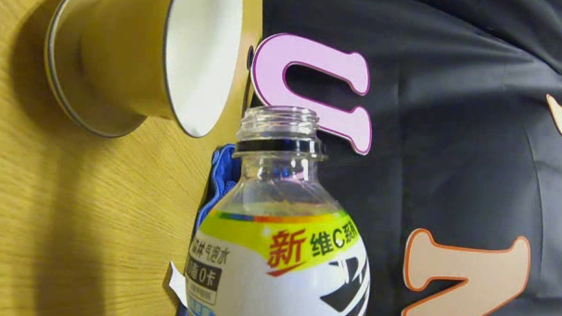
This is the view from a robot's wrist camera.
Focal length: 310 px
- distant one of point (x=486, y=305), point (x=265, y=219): point (x=486, y=305)
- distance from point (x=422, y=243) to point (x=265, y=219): 547 millimeters
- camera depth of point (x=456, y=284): 471 millimeters
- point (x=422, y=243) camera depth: 517 millimeters
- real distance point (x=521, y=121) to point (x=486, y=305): 559 millimeters
